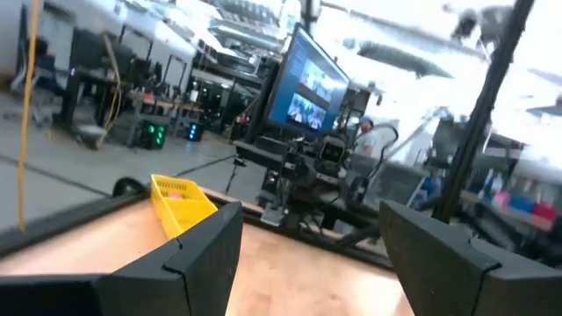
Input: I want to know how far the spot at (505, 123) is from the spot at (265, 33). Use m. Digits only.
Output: 4.25
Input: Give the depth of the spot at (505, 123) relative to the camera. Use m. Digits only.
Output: 4.18
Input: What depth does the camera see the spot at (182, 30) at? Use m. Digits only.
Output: 5.19
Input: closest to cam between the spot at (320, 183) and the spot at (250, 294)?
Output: spot at (250, 294)
